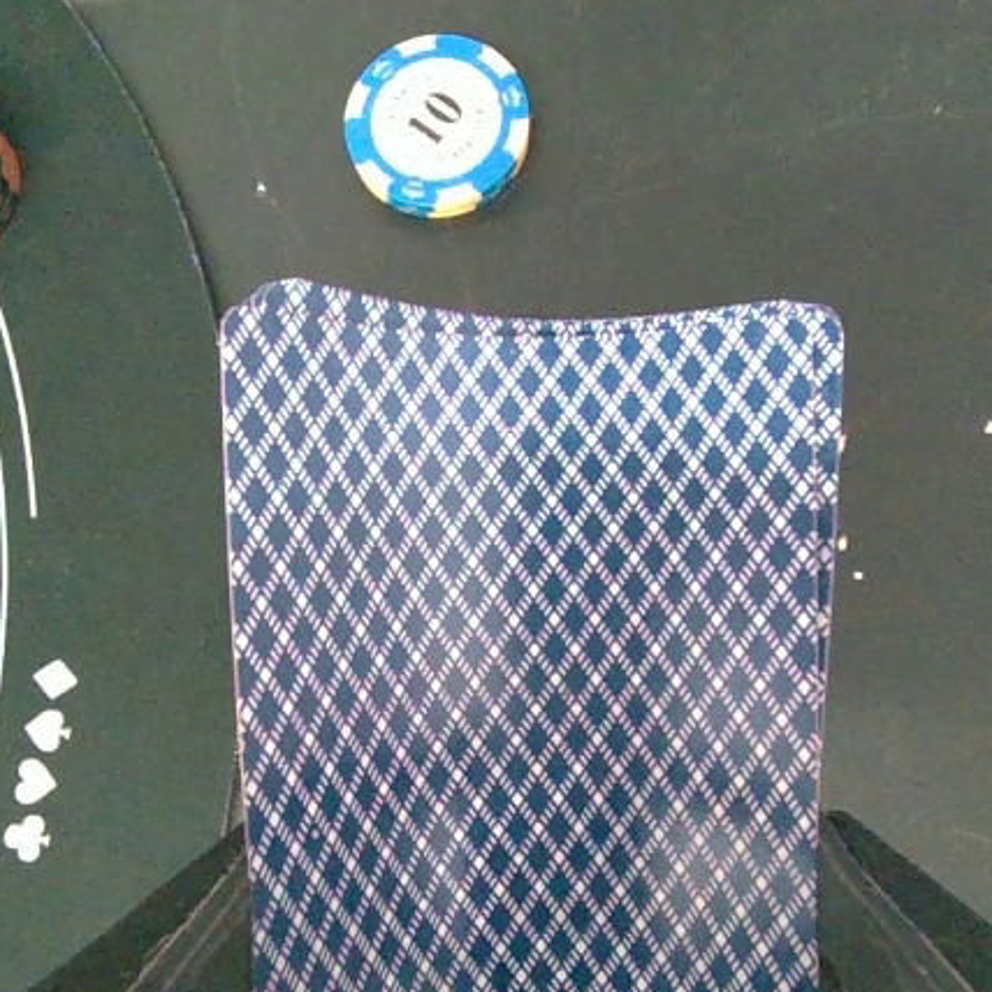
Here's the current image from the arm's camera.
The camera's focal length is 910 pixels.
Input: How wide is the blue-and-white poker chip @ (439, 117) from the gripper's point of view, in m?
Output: 0.039 m or so.
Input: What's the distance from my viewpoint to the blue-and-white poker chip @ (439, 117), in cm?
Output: Approximately 19.1 cm.
